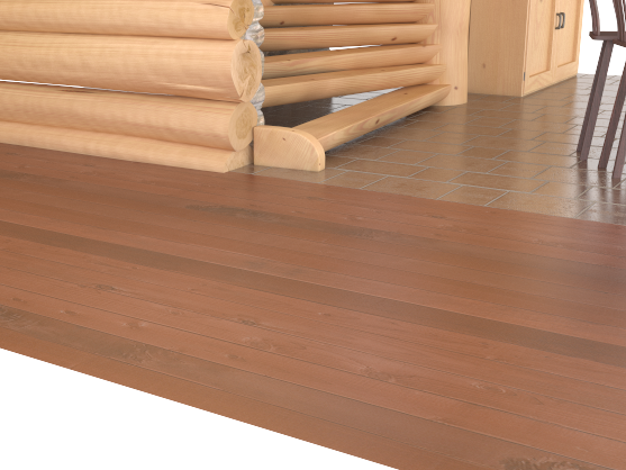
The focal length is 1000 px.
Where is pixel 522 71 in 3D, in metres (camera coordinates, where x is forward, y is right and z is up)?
(9.95, 2.01, 1.59)

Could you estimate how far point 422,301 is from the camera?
4.41 meters

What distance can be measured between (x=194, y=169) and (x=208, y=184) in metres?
0.49

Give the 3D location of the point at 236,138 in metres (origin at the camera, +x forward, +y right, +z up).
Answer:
(6.82, -0.52, 0.66)

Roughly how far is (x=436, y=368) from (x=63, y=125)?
185 inches

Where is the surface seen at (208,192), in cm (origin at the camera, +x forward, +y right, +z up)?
(627, -66, 27)

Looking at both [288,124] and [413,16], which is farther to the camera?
[413,16]

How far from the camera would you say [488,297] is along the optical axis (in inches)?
176

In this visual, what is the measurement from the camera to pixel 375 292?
451 cm

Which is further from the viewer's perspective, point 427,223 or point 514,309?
point 427,223

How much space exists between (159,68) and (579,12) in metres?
5.99

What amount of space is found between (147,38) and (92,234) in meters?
2.12

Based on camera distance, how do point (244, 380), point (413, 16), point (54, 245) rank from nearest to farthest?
point (244, 380) → point (54, 245) → point (413, 16)

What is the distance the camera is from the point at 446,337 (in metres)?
4.02

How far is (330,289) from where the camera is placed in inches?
179

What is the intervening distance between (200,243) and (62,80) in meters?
2.85

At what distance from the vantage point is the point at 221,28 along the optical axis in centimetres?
656

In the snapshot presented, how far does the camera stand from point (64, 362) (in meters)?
3.72

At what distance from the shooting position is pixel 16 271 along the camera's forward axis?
4.74m

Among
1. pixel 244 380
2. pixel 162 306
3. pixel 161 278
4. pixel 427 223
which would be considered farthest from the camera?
pixel 427 223

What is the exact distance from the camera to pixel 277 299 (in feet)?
14.5

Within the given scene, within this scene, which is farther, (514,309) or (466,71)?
(466,71)

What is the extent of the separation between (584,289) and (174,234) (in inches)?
83.6
